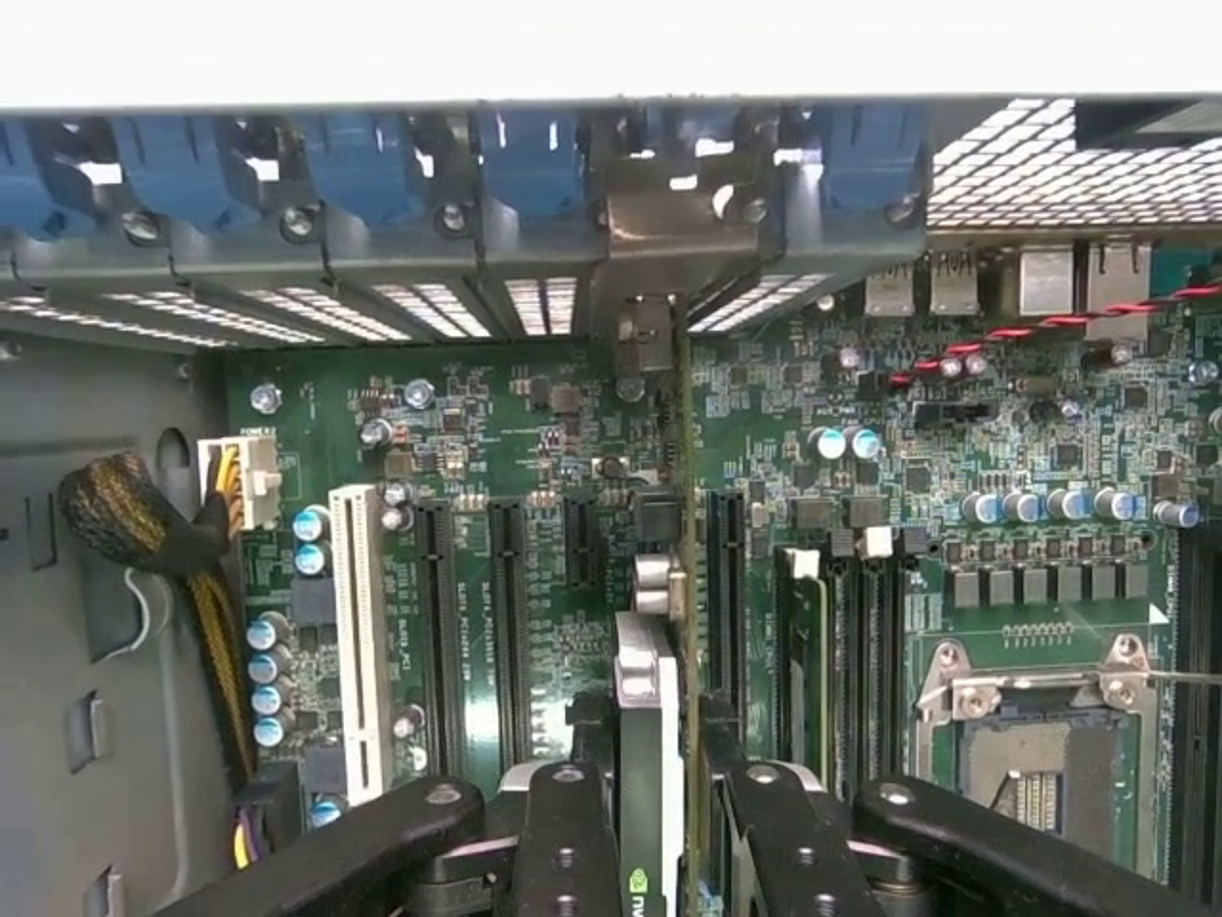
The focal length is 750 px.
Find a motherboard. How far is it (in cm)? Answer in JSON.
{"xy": [944, 505], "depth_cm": 22.2}
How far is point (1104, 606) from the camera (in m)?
0.226
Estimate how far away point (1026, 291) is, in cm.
18.9
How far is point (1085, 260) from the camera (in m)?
0.189
